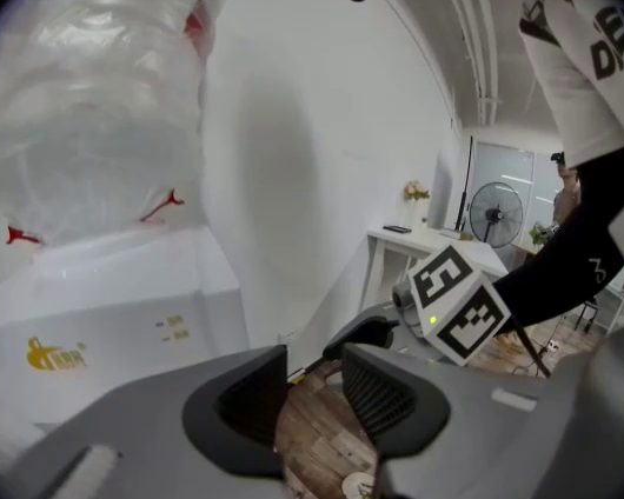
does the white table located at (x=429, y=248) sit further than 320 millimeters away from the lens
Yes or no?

yes

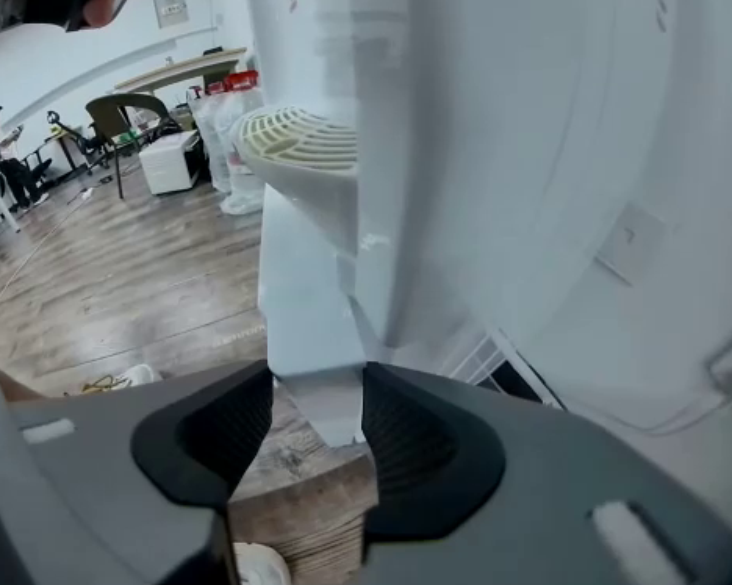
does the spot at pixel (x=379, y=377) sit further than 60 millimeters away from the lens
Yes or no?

yes

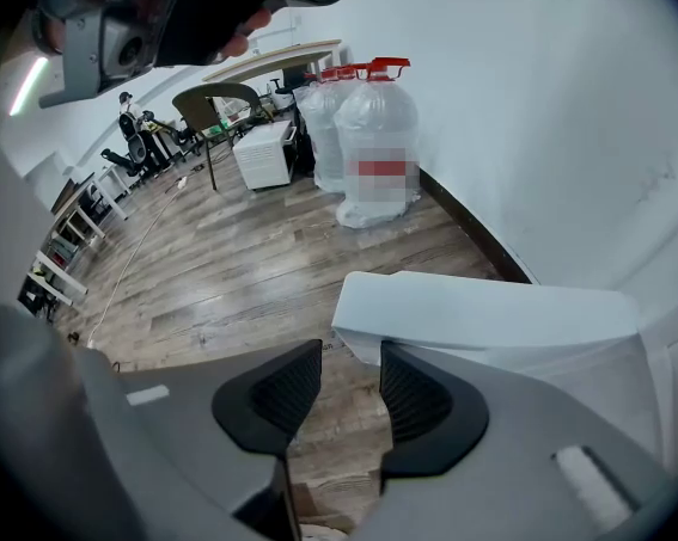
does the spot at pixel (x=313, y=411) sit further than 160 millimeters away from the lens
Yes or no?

yes

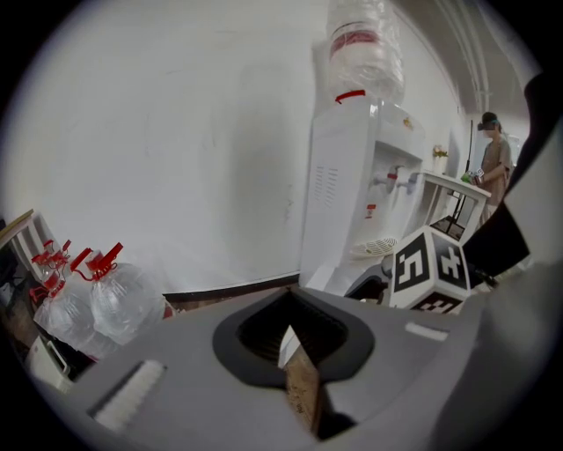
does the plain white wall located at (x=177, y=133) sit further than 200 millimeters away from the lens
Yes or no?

yes

